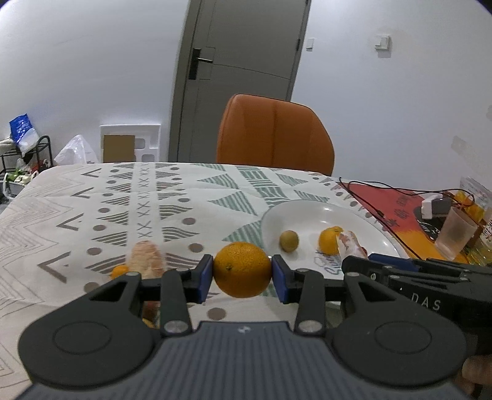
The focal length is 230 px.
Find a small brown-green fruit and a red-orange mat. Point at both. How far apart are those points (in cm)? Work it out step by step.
Small brown-green fruit: at (289, 241), depth: about 27.9 cm
Red-orange mat: at (397, 212), depth: about 49.6 cm
Offset in the image plane: about 34.1 cm
Depth offset = 49.6 - 27.9 = 21.7 cm
Distance = sqrt(offset in the image plane^2 + depth offset^2) = sqrt(34.1^2 + 21.7^2) = 40.4 cm
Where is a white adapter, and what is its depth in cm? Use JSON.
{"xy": [434, 208], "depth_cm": 47.5}
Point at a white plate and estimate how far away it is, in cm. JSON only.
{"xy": [307, 215], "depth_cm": 33.4}
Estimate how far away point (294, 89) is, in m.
1.581
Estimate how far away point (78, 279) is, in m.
0.183
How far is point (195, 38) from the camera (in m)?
1.219
